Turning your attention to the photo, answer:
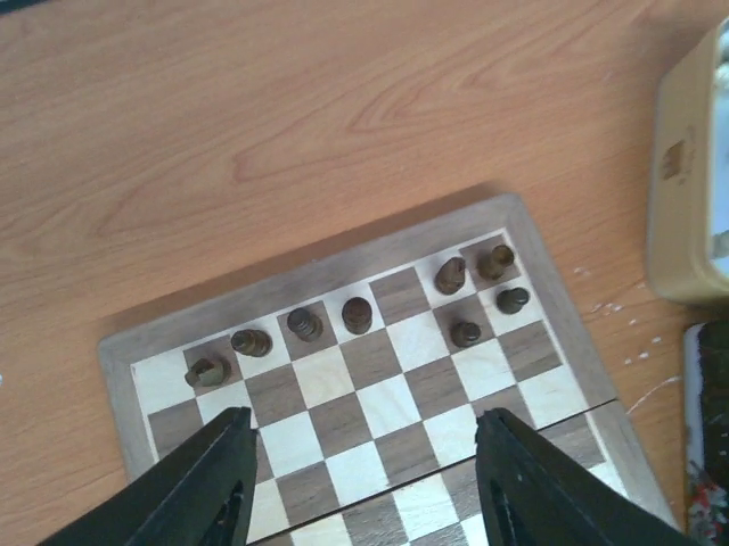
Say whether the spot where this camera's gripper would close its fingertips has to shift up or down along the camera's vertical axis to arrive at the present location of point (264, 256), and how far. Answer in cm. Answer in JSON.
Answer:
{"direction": "up", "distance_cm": 4.7}

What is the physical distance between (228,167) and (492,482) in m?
0.29

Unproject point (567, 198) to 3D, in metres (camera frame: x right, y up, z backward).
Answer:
(0.148, 0.054, -0.318)

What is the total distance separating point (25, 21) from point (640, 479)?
1.803 ft

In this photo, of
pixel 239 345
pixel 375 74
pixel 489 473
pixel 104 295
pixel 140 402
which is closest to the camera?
pixel 489 473

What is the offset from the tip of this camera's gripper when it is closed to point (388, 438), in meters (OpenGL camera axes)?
(0.015, -0.061, -0.166)

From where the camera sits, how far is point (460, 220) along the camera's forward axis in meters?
0.29

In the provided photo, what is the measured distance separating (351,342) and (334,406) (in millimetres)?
39

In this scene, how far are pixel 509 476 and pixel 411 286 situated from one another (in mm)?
201

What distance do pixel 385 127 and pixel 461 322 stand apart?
0.513 feet

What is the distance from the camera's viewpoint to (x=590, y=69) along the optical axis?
0.34 metres

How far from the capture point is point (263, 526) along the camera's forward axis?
9.89 inches

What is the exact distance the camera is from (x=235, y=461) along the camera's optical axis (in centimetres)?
9.0

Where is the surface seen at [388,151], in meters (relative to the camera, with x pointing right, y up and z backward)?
(0.021, 0.090, -0.327)

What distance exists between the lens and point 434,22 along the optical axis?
13.81 inches

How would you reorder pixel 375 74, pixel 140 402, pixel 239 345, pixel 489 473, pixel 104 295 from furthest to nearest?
pixel 375 74 → pixel 104 295 → pixel 140 402 → pixel 239 345 → pixel 489 473

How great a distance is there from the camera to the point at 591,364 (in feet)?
0.88

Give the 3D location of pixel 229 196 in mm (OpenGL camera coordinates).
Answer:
(-95, 56, -322)

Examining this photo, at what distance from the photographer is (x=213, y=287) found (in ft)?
1.01

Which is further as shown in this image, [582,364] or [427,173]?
[427,173]

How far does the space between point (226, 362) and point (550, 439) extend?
7.83 inches

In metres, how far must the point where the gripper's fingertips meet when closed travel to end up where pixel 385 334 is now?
0.18

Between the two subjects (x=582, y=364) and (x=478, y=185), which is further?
(x=478, y=185)

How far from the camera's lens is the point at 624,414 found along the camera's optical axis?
0.860 ft

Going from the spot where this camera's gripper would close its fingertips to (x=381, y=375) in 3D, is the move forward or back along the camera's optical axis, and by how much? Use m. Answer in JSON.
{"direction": "forward", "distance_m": 0.174}

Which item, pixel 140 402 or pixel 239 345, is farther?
pixel 140 402

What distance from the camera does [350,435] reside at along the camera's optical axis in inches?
10.29
